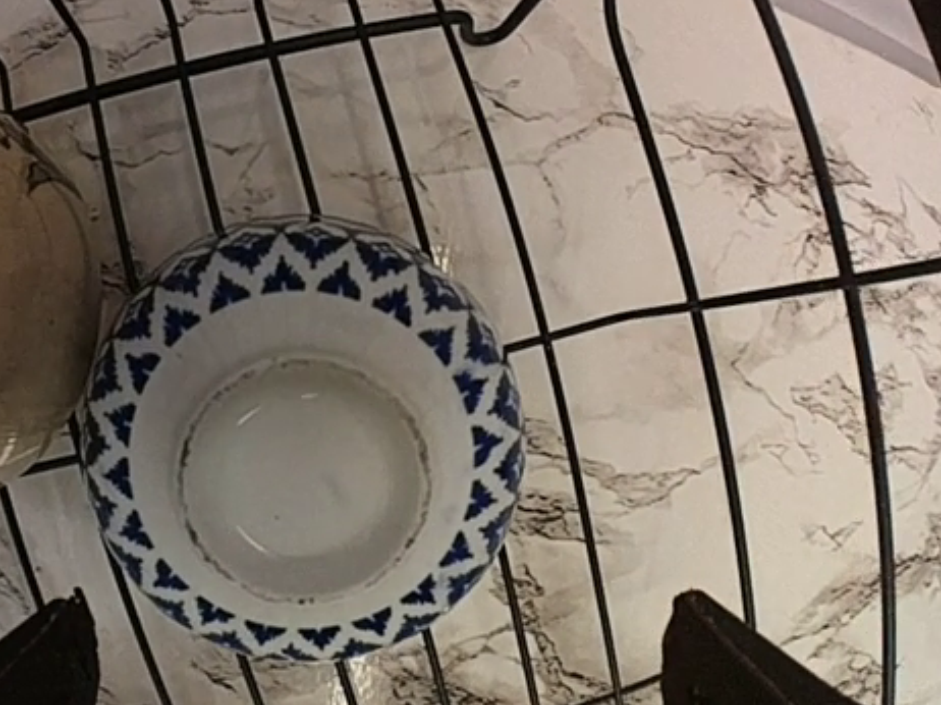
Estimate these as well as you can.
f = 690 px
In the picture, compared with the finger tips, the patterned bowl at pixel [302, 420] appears higher.
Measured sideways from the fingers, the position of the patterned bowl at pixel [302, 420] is 1.4cm to the left.
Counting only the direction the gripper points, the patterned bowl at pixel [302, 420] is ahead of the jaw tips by 3.8cm.
